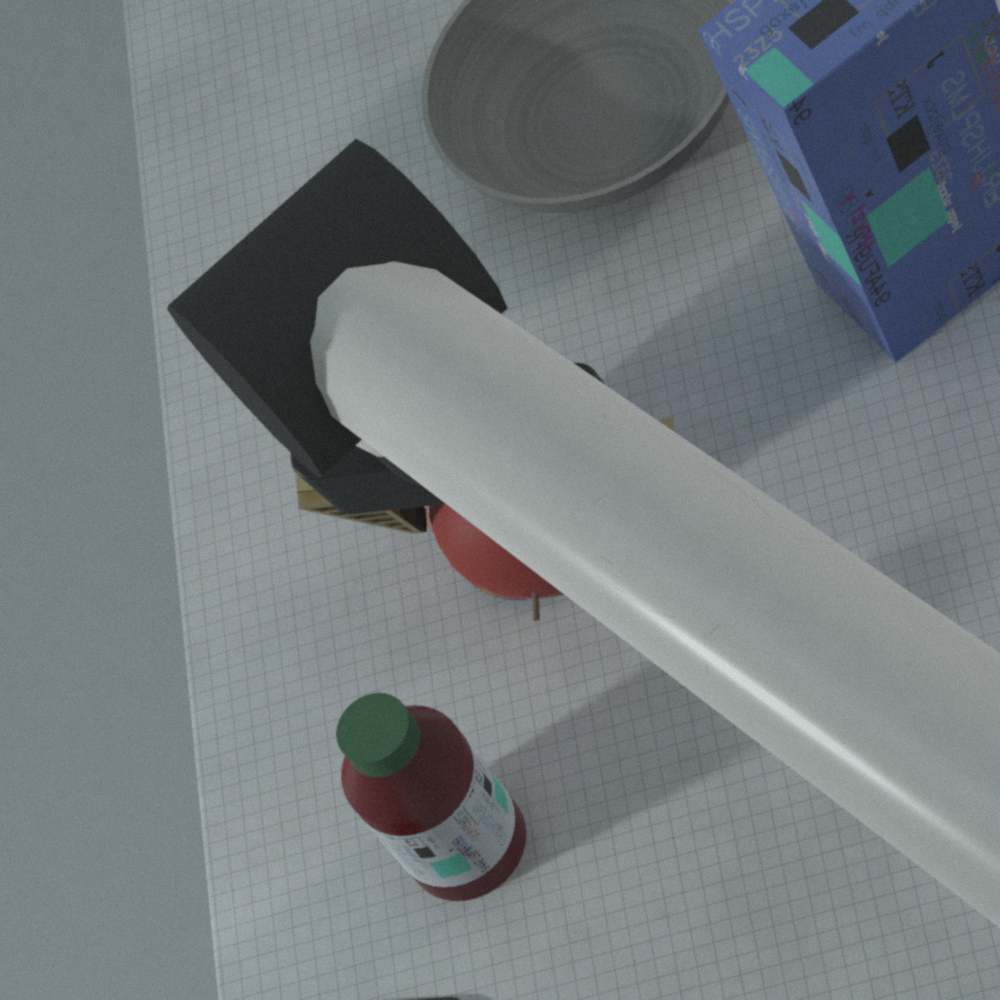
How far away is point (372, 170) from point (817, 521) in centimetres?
45.1

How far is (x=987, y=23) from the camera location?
132.7cm

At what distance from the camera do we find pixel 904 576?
1.388 meters

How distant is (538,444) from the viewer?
92.1 centimetres

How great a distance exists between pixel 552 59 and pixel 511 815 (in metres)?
0.395

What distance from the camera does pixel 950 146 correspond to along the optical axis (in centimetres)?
136.5

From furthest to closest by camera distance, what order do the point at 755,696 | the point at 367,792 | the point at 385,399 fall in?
1. the point at 367,792
2. the point at 385,399
3. the point at 755,696

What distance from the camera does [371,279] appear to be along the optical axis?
99.5cm

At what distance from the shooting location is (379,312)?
0.983 meters

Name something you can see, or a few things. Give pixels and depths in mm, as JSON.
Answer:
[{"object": "bowl", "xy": [571, 97], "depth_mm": 1570}]

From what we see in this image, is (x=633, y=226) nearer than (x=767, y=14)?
No

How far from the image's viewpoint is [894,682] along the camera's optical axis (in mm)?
817

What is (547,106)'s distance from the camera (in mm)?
1572

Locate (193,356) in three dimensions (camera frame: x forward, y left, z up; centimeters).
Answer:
(157.3, 14.2, 6.7)

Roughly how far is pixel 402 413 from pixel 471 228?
601 millimetres

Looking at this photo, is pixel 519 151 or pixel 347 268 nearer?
pixel 347 268

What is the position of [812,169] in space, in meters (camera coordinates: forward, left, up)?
(1.325, -0.122, 0.129)

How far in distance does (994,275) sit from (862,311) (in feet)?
0.199
